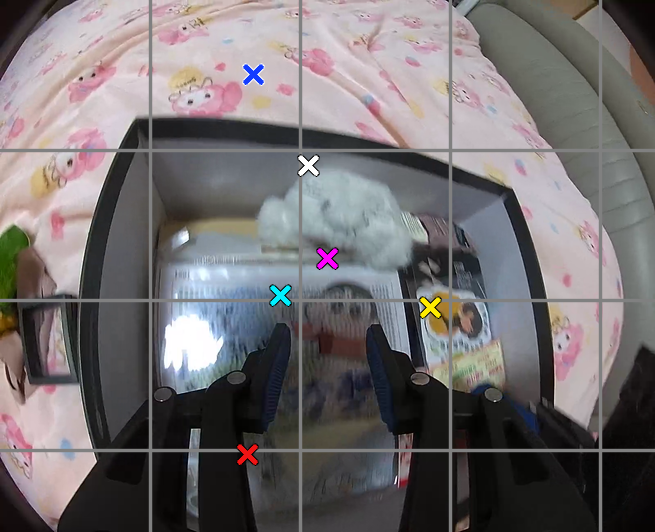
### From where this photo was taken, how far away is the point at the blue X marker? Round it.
Approximately 22 centimeters.

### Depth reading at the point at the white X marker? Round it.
Approximately 14 centimeters.

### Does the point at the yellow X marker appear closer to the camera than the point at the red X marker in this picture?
No.

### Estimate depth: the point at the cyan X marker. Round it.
Approximately 15 centimeters.

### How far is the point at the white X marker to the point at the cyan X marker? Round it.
Approximately 8 centimeters.

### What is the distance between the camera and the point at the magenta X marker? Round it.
Approximately 17 centimeters.

